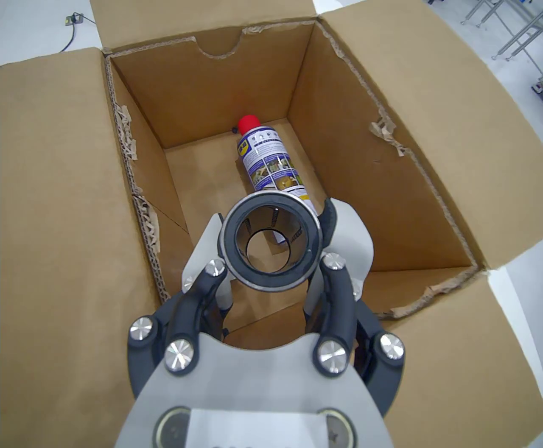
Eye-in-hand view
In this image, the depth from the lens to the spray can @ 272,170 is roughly twenty-five centimetres.
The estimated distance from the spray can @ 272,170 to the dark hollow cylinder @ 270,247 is eleven centimetres.
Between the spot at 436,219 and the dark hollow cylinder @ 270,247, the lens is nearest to the spot at 436,219.
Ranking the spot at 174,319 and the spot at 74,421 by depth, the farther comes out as the spot at 74,421.
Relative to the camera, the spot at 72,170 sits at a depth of thirteen centimetres.
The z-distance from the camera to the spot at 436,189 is seventeen centimetres.
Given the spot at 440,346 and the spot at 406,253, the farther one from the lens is the spot at 406,253.
